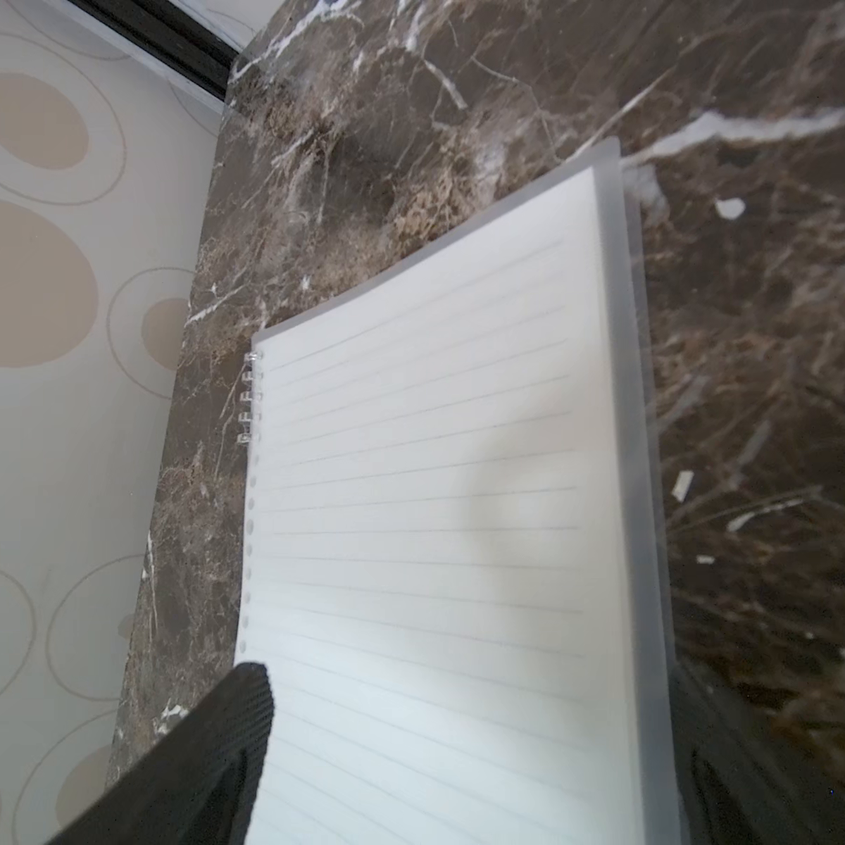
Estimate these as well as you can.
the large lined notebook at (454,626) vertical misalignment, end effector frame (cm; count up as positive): -2
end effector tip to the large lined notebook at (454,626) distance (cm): 4
